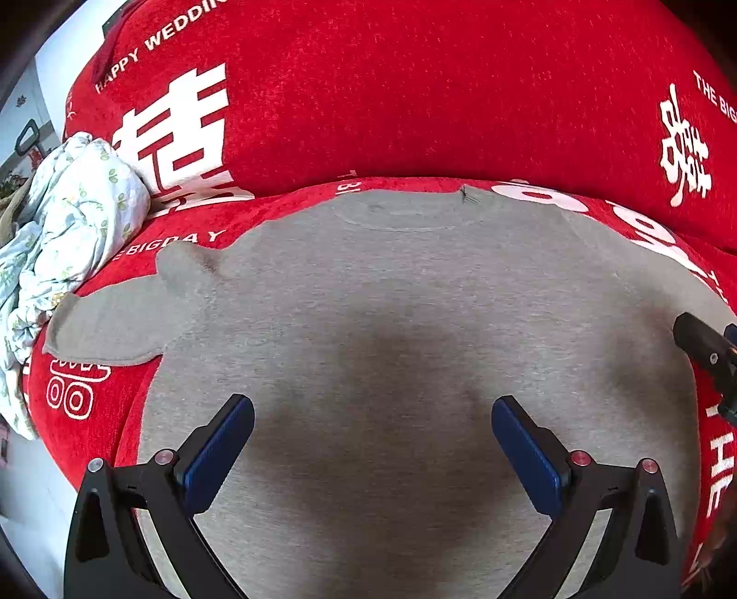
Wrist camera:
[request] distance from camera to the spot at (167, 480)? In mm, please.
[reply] about 53mm
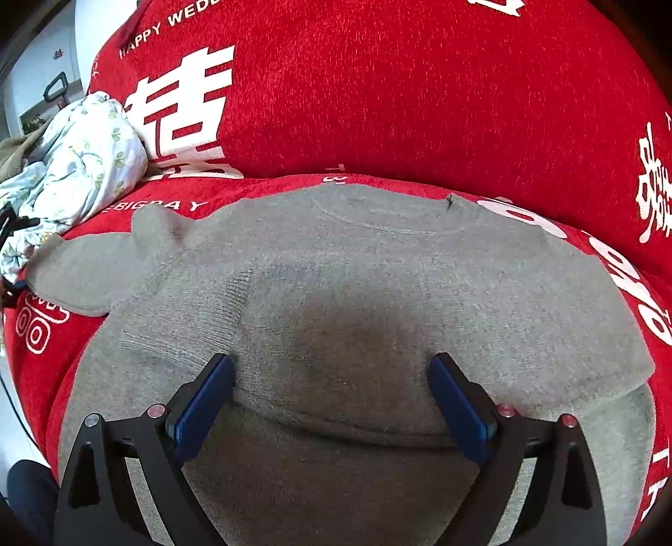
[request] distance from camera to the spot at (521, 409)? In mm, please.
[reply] about 91mm
